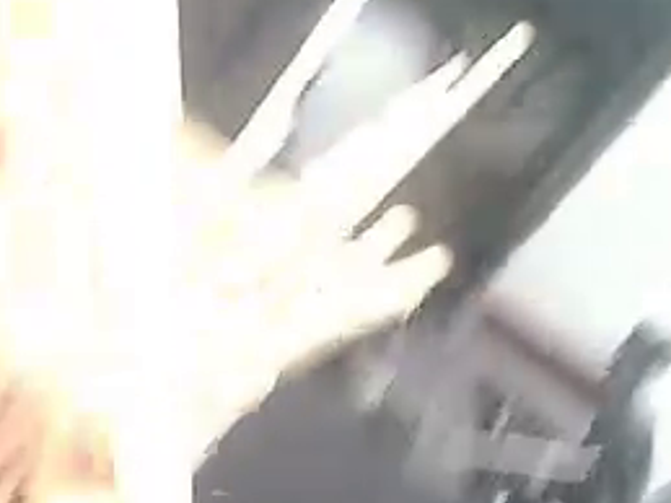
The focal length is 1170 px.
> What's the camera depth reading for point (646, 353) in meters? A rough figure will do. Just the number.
1.4
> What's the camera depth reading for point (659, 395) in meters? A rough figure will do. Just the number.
1.4
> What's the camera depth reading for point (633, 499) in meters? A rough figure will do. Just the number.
1.2
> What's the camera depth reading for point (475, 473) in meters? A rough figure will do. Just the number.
1.2
